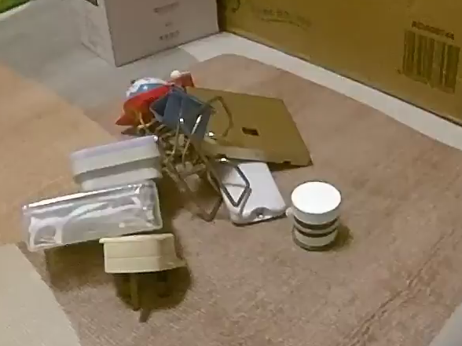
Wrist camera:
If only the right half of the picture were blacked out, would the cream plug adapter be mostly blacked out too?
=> no
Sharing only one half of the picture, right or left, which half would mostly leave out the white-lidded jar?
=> left
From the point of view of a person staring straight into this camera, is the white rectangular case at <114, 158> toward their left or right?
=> right
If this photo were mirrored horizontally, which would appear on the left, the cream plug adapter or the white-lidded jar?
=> the white-lidded jar
